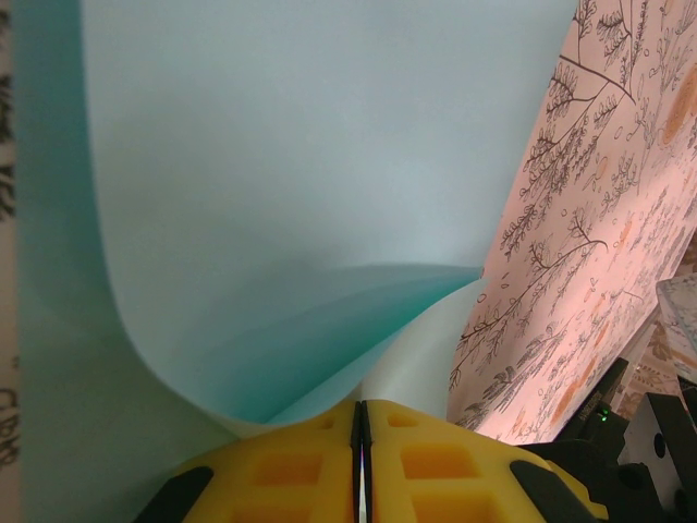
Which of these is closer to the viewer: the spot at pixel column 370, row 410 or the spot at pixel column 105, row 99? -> The spot at pixel column 105, row 99.
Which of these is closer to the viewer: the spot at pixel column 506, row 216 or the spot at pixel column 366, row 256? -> The spot at pixel column 366, row 256.
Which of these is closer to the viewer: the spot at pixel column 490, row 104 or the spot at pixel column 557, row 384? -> The spot at pixel column 490, row 104.
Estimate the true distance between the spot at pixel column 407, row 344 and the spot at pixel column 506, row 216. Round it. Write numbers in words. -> Four centimetres.
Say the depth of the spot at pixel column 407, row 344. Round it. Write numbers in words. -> Ten centimetres.
